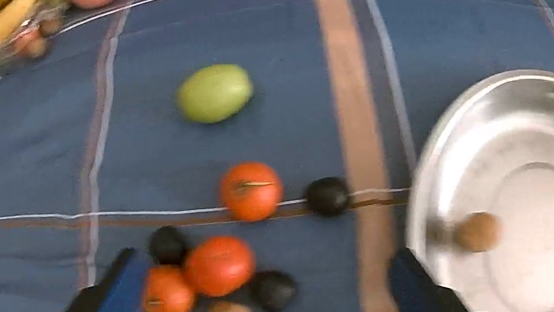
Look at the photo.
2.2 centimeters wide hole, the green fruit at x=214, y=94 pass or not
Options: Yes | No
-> No
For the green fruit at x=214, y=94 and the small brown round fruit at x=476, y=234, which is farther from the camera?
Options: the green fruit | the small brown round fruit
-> the green fruit
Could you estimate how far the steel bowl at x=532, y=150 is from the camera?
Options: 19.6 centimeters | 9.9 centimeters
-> 19.6 centimeters
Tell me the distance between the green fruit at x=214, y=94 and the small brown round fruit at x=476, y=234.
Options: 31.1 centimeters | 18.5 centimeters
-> 18.5 centimeters
